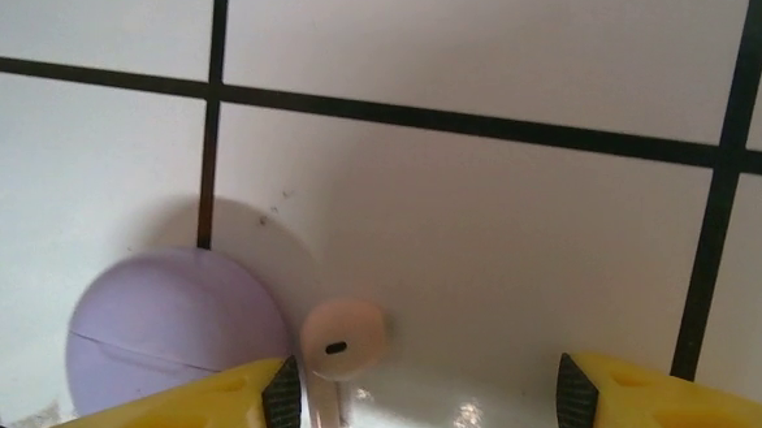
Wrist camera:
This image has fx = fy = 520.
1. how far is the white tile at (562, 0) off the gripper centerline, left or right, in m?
Roughly 0.023 m to the right.
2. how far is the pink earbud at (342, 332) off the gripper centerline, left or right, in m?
Roughly 0.016 m to the left.
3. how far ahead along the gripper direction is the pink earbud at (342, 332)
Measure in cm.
The pink earbud at (342, 332) is 0.7 cm ahead.
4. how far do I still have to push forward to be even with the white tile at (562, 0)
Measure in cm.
Looks like 2.6 cm.
